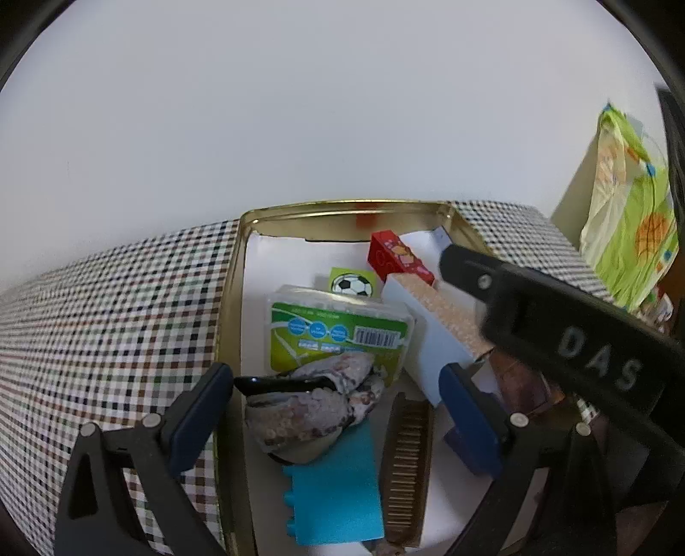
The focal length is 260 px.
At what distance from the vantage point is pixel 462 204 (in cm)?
34.3

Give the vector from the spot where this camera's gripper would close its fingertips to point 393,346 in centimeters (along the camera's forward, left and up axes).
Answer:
(0.3, -3.1, 0.6)

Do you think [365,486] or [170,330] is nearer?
[365,486]

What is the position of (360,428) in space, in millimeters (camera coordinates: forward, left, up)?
(112, -12, -65)

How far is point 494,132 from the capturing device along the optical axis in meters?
0.262

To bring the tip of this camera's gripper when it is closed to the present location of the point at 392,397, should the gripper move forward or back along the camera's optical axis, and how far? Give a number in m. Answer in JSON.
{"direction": "forward", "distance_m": 0.031}

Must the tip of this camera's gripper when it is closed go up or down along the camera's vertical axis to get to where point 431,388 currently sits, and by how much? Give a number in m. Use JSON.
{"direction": "down", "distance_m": 0.027}

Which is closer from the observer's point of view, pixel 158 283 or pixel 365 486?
pixel 365 486

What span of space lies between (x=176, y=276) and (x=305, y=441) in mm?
204

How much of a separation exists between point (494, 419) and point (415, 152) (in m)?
0.302

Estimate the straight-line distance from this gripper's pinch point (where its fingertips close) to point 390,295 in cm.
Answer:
5.5

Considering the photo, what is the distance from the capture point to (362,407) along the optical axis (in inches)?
4.42

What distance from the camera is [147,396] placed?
14.5 cm

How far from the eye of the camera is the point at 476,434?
0.233ft

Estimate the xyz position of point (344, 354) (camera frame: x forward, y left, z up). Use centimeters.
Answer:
(12.8, -0.5, -3.2)

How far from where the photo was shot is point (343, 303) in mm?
128

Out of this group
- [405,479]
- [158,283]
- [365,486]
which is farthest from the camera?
[158,283]

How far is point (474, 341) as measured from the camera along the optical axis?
0.125 metres

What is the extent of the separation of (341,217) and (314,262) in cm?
4.7

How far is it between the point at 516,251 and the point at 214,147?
0.378 metres

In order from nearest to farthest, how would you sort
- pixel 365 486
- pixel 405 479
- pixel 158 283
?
1. pixel 365 486
2. pixel 405 479
3. pixel 158 283

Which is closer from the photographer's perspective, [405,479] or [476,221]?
[405,479]

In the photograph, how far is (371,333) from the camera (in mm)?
130

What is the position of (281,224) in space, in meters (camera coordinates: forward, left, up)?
(0.222, 0.047, 0.058)

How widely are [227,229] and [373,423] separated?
239 millimetres

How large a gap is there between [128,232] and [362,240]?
0.299 meters

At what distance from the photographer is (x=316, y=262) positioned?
226 millimetres
